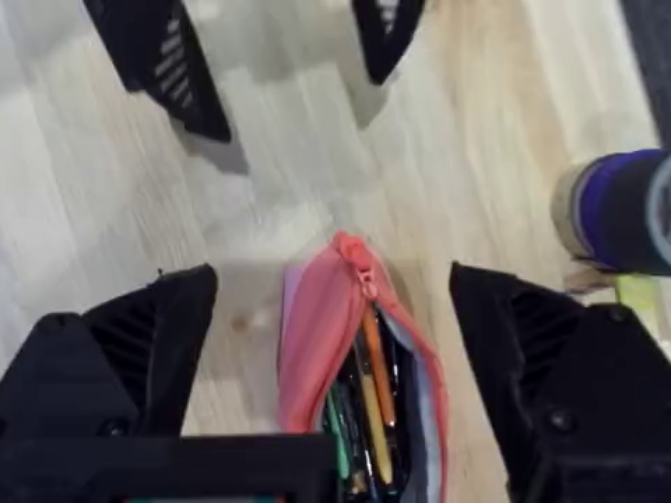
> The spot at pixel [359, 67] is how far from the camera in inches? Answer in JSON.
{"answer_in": 16.6}
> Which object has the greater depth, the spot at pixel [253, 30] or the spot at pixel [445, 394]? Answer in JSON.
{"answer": "spot at pixel [253, 30]"}
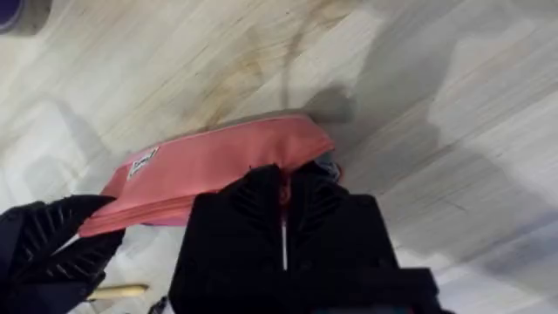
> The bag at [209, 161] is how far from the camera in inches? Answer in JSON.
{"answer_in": 9.5}
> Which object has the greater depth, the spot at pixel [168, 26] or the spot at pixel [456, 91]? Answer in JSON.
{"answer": "spot at pixel [168, 26]"}
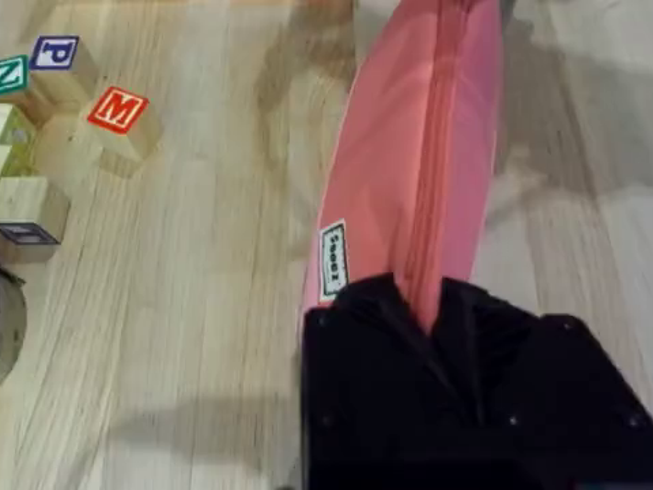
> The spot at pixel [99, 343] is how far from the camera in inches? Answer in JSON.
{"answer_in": 10.5}
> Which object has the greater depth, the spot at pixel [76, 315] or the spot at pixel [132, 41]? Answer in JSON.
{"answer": "spot at pixel [132, 41]"}
